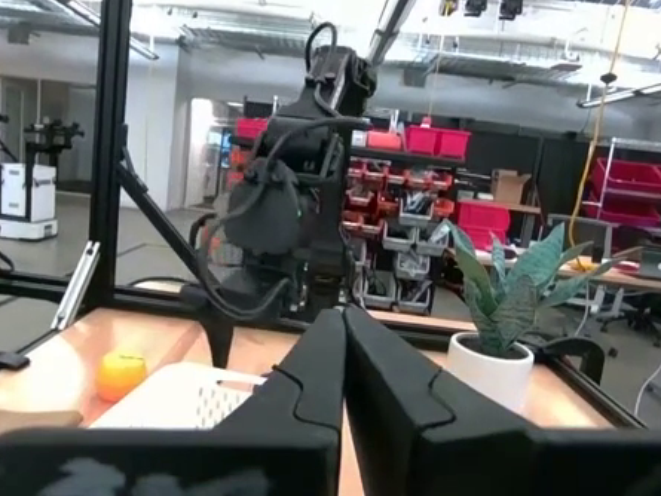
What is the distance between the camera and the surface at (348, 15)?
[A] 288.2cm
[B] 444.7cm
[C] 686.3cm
B
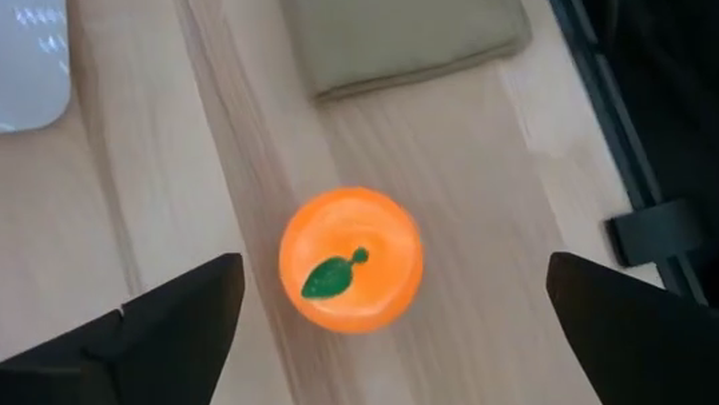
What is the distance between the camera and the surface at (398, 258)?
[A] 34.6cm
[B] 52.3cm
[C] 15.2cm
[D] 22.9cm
C
